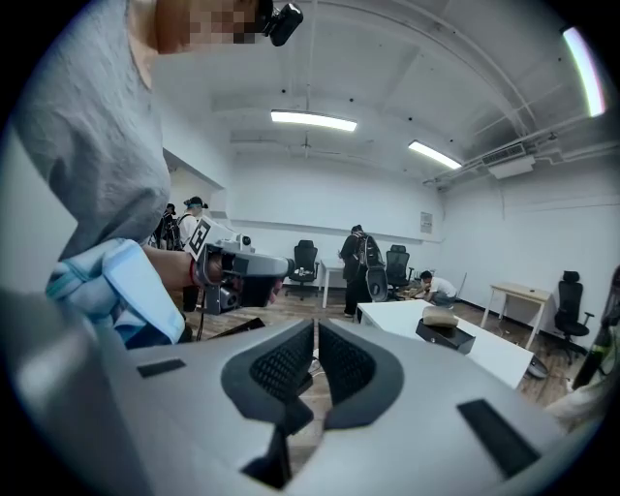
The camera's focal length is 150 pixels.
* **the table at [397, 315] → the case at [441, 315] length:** 0.33 m
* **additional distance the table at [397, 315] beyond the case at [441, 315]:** 0.30 m
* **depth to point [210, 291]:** 0.20 m
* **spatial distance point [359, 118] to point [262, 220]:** 2.88 m
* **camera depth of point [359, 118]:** 2.07 m
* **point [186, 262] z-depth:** 0.21 m
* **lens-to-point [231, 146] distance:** 2.73 m
